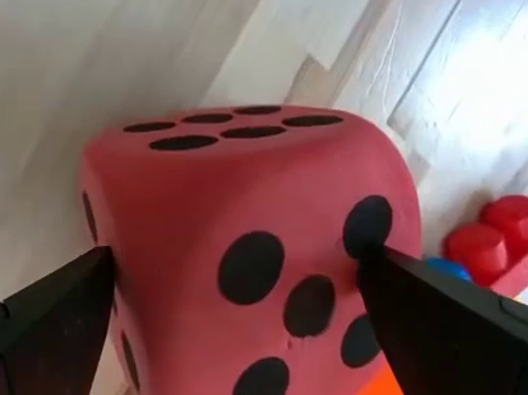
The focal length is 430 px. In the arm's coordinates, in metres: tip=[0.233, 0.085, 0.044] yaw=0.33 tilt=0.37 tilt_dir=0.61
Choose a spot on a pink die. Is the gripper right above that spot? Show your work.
Pink die: at (248, 251)
Where the gripper would land: (245, 268)
Offset right in the picture ≈ -0.010 m
Offset up in the picture ≈ 0.014 m
Picture right, in the arm's axes = (cos(yaw), sin(yaw)) = (cos(0.33), sin(0.33)) = (0.946, 0.324)
Picture up, in the arm's axes = (-sin(yaw), cos(yaw)) = (-0.324, 0.946)
Move = offset right · picture right + offset up · picture up = -0.010 · (0.946, 0.324) + 0.014 · (-0.324, 0.946) = (-0.014, 0.010) m
New position = tip + move = (0.233, 0.085) + (-0.014, 0.010) = (0.219, 0.095) m
Distance to move = √((-0.014)² + 0.010²) = 0.017 m
Lined up (within 0.02 m)? 0.017 < 0.02, so yes
